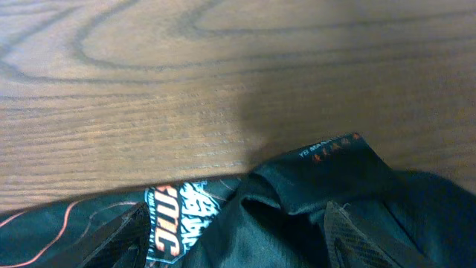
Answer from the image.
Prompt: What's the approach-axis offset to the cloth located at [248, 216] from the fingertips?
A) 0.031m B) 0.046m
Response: A

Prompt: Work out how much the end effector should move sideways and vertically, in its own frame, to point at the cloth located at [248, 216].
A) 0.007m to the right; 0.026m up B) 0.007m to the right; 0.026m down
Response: B

